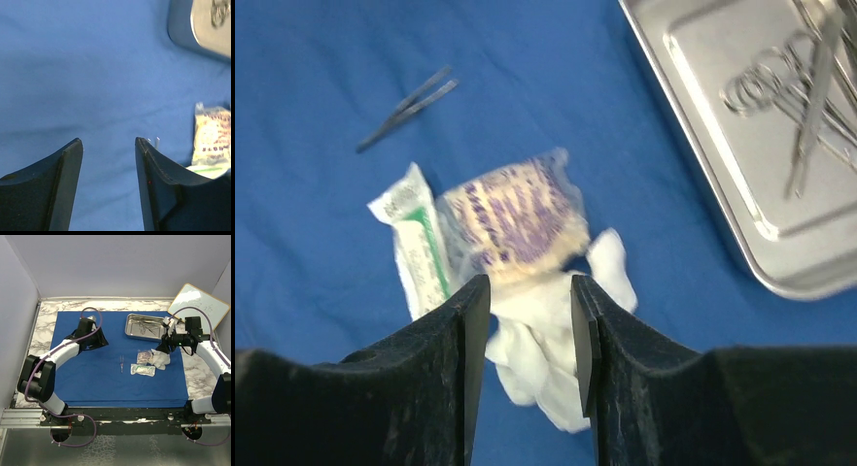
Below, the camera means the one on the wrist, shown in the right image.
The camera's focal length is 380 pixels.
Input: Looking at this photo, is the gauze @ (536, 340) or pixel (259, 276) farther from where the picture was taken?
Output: pixel (259, 276)
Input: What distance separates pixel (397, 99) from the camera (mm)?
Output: 303 millimetres
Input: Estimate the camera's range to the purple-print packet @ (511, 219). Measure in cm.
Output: 24 centimetres
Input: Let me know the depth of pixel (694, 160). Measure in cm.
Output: 24 centimetres
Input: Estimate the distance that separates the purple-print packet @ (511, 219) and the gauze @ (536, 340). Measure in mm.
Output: 76 millimetres
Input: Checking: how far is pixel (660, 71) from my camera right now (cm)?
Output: 23 centimetres
